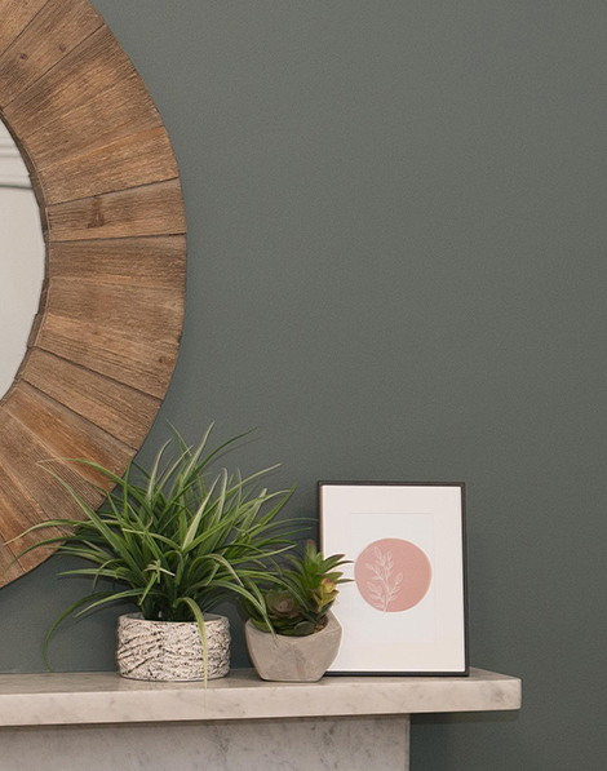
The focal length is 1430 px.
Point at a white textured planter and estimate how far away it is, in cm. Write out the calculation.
Pixel: (171, 648)
Edge pixels: (116, 648), (229, 650)
Apparent span = sqrt((229 - 116)^2 + (650 - 648)^2) = 113 px
Actual span: about 13.7 cm
Depth = focal length * actual span / apparent span = 1430 * 13.7 / 113 = 173.4 cm
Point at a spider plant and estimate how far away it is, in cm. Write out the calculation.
Pixel: (174, 537)
Edge pixels: (20, 555), (283, 522)
Apparent span = sqrt((283 - 20)^2 + (555 - 522)^2) = 265 px
Actual span: about 33.3 cm
Depth = focal length * actual span / apparent span = 1430 * 33.3 / 265 = 179.7 cm
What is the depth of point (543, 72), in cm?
209.5
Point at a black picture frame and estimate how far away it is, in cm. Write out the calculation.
Pixel: (464, 577)
Edge pixels: (386, 482), (435, 676)
Apparent span = sqrt((435 - 386)^2 + (676 - 482)^2) = 200 px
Actual span: about 26.6 cm
Depth = focal length * actual span / apparent span = 1430 * 26.6 / 200 = 190.2 cm
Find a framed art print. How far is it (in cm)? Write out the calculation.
Pixel: (399, 575)
Edge pixels: (384, 482), (415, 673)
Apparent span = sqrt((415 - 384)^2 + (673 - 482)^2) = 193 px
Actual span: about 25.6 cm
Depth = focal length * actual span / apparent span = 1430 * 25.6 / 193 = 189.7 cm
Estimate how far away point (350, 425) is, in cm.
198.1
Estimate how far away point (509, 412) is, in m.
2.039
